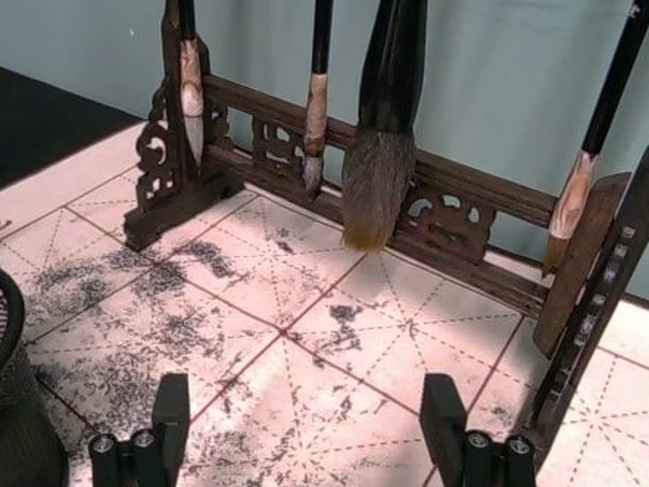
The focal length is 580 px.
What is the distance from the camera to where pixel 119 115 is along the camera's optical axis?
498 mm

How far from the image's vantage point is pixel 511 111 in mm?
348

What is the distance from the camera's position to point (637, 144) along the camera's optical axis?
1.057 ft

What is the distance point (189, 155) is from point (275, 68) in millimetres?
104

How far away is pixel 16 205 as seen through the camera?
388 mm

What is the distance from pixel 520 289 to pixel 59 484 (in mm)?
214

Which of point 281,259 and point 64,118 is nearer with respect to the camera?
point 281,259

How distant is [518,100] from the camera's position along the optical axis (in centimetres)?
34.3

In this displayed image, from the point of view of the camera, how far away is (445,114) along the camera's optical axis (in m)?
0.37

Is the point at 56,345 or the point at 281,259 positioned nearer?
the point at 56,345

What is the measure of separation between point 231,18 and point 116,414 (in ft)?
0.93

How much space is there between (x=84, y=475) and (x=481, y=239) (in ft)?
0.66

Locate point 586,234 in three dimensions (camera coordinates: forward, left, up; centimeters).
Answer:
(23.1, -10.0, 0.4)

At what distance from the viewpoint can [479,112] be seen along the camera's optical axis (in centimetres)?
35.8

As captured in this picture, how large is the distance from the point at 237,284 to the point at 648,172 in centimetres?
21.6

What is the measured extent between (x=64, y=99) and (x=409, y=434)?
0.44 meters

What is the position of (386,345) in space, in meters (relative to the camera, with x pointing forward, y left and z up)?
(0.313, -0.032, -0.053)

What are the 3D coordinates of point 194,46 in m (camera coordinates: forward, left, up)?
(0.294, 0.068, 0.103)

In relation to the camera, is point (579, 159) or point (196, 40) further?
point (196, 40)

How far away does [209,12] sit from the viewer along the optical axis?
1.368ft

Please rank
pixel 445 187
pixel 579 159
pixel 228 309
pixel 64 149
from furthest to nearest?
pixel 64 149 → pixel 228 309 → pixel 445 187 → pixel 579 159

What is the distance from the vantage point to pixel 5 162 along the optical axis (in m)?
0.43

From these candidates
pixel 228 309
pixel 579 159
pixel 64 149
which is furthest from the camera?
pixel 64 149
